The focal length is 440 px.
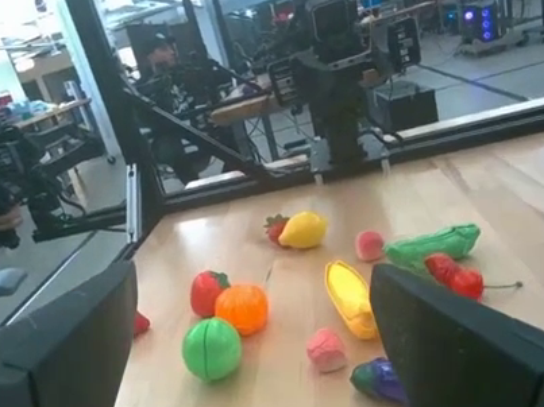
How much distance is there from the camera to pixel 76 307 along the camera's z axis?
0.071 m

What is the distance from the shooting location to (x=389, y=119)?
2.538 metres

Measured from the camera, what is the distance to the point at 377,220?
22.67 inches

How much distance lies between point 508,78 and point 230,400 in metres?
4.408

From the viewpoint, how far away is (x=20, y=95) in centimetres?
456.2

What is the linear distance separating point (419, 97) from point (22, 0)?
4399 mm

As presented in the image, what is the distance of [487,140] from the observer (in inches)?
28.68

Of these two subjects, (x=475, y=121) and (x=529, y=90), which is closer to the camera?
(x=475, y=121)

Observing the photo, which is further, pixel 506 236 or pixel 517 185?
pixel 517 185

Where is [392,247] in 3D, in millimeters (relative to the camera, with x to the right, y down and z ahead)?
(114, 43, 439)

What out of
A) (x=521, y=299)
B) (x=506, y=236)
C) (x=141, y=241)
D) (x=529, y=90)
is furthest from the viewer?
(x=529, y=90)

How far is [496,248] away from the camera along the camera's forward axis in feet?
1.485

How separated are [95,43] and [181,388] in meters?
0.595

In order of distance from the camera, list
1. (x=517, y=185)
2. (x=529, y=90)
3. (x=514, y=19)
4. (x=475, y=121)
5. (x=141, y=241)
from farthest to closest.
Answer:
(x=514, y=19) > (x=529, y=90) > (x=475, y=121) > (x=141, y=241) > (x=517, y=185)

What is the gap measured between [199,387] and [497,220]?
360 mm

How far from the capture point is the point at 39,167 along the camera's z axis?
78.1 cm

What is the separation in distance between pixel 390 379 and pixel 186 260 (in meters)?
0.368

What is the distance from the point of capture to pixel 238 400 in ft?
1.096

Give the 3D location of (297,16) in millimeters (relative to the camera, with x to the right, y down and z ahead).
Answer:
(30, -234, 563)

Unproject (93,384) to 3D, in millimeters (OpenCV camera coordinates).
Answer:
(-30, 31, 71)

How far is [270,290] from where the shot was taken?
1.566 ft

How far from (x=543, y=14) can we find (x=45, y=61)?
546.8 cm
